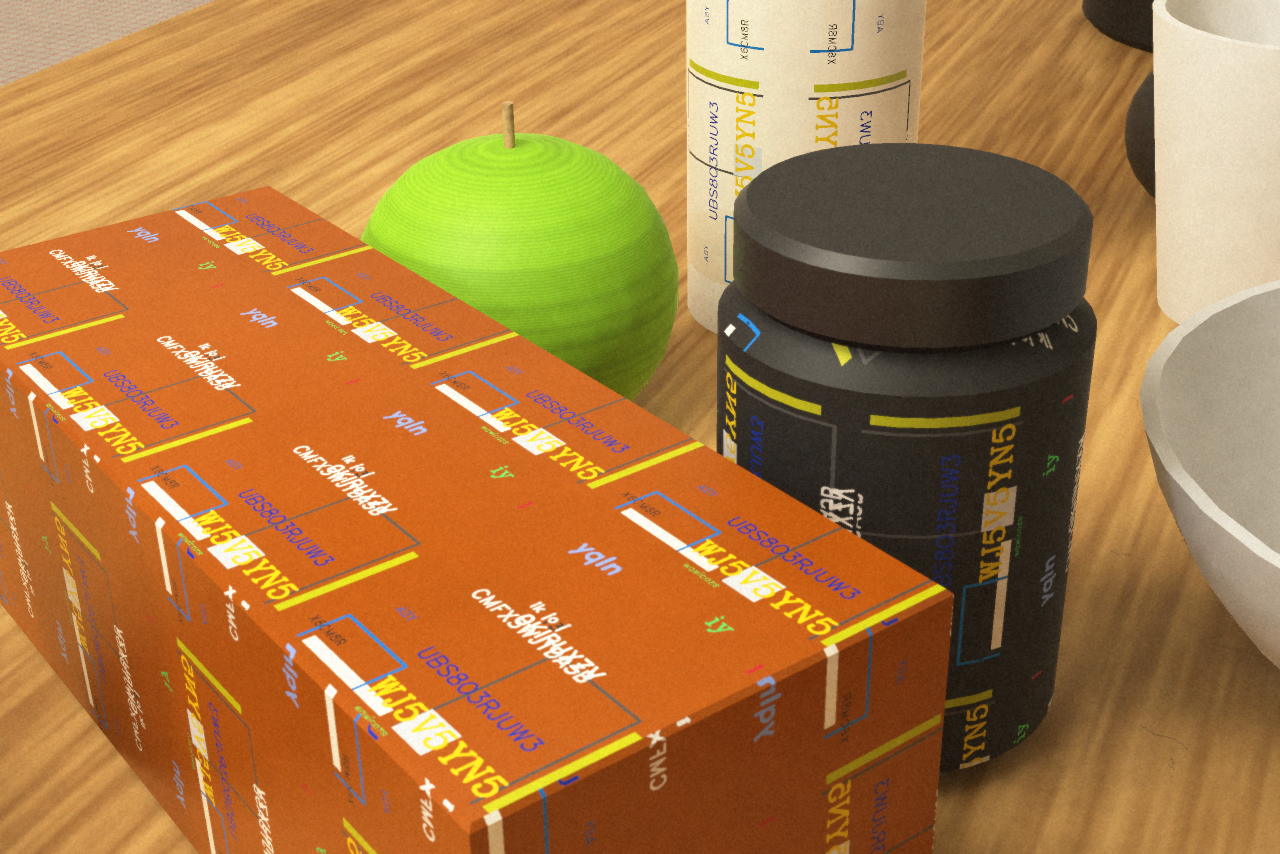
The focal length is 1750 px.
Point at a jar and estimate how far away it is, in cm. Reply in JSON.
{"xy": [924, 389], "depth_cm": 26.4}
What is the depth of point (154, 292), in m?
0.327
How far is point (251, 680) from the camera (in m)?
0.241
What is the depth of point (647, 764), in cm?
21.0
